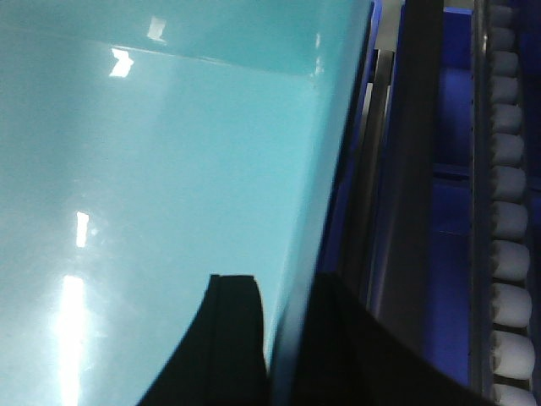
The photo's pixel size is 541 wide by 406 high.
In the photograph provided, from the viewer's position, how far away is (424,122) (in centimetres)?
32.1

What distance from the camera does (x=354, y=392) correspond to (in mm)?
68

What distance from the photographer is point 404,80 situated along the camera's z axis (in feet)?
1.075

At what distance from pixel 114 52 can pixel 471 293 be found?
288 millimetres

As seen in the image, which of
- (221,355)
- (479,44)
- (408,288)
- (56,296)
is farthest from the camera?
(479,44)

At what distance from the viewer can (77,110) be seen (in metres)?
0.211

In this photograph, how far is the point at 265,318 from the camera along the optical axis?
0.197 meters

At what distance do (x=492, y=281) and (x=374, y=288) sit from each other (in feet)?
0.421

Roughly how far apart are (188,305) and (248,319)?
122 mm

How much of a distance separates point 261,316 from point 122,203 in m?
0.139

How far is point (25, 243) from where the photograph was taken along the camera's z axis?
201 millimetres

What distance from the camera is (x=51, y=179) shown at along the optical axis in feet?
0.671

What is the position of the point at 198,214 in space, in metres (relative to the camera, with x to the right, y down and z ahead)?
(-0.036, 0.013, 0.212)

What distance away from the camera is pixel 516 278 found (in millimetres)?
315

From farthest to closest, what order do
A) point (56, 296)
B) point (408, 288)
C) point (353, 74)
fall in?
point (408, 288) > point (56, 296) > point (353, 74)

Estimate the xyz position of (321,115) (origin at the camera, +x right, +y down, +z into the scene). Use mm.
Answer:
(29, -41, 229)

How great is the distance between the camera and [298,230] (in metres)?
0.209

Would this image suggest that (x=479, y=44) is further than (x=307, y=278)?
Yes

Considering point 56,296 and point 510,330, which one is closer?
point 56,296

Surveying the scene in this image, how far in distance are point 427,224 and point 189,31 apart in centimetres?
19.8

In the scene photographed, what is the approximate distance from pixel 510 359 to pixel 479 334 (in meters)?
0.024

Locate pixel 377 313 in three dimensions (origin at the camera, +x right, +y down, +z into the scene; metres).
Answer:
(0.062, 0.071, 0.240)

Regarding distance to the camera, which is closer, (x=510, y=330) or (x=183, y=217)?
(x=183, y=217)
